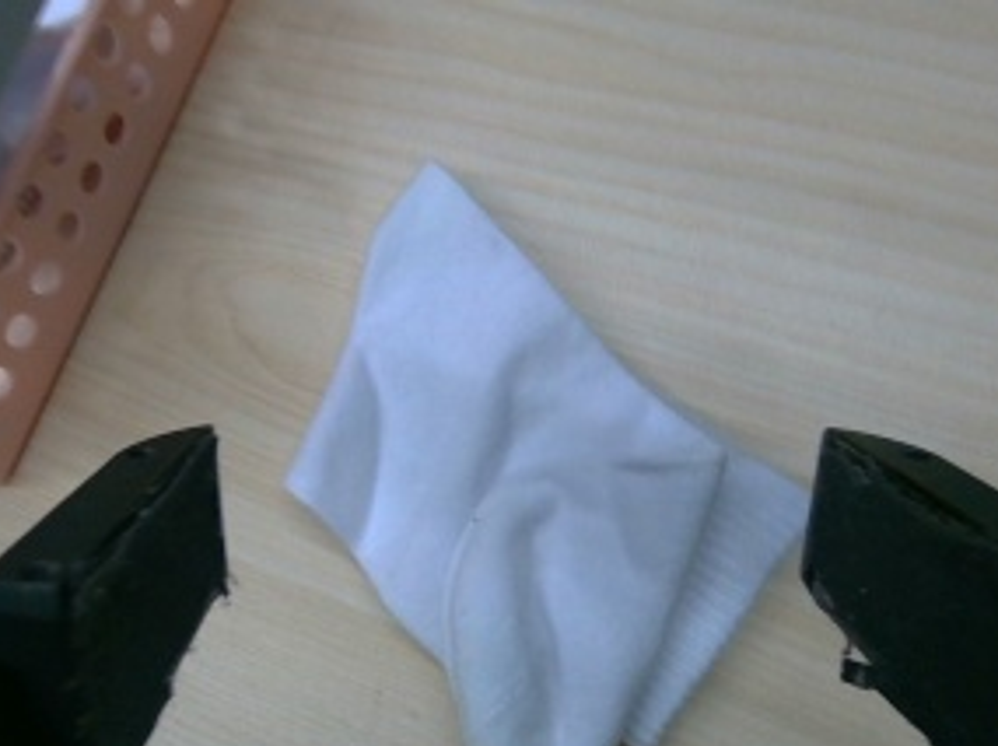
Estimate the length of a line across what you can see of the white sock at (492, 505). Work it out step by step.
Real size ~ 10.9 cm
Opposite edges: (338, 369), (695, 685)
Size in the image = sqrt((695 - 338)**2 + (685 - 369)**2) = 477 px
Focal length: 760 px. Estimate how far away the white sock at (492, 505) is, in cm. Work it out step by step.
Distance from the camera = focal length * real size / size in the image = 760 * 10.9 / 477 = 17.4 cm
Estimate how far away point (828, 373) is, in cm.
18.5
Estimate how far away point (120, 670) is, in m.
0.07
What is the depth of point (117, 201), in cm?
21.4
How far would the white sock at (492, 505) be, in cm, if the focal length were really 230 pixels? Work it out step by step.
Distance from the camera = focal length * real size / size in the image = 230 * 10.9 / 477 = 5.3 cm
